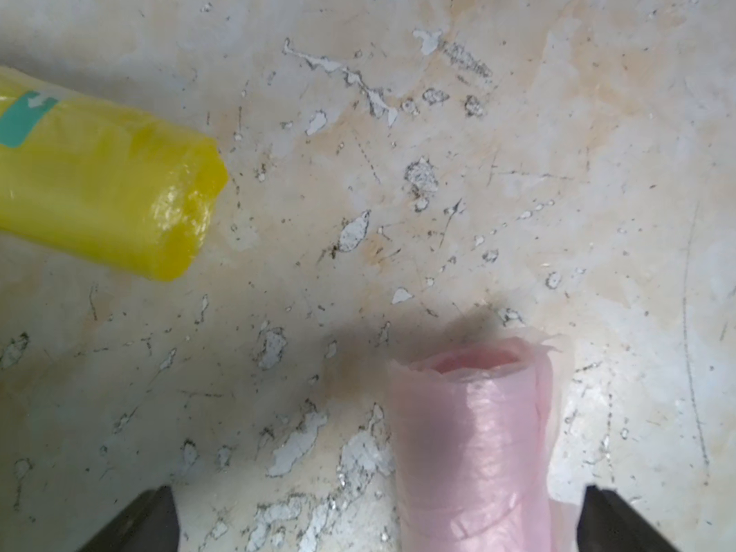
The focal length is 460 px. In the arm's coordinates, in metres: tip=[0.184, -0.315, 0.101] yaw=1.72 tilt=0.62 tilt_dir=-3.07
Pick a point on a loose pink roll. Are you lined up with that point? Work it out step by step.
Loose pink roll: at (474, 480)
Where the gripper would land if lowered vertically: (373, 422)
Offset right in the image: about 0.028 m
Offset up in the image: about -0.006 m
Image right, in the arm's axes = (cos(yaw), sin(yaw)) = (cos(1.72), sin(1.72)) = (-0.149, 0.989)
Image up, in the arm's axes = (-sin(yaw), cos(yaw)) = (-0.989, -0.149)
Move = offset right * image right + offset up * image up = 0.028 * (-0.149, 0.989) + (-0.006) * (-0.989, -0.149) = (0.002, 0.029) m
New position = tip + move = (0.184, -0.315) + (0.002, 0.029) = (0.186, -0.286) m
Distance to move = sqrt(0.002^2 + 0.029^2) = 0.029 m
Lined up (within 0.02 m)? 0.029 >= 0.02, so no
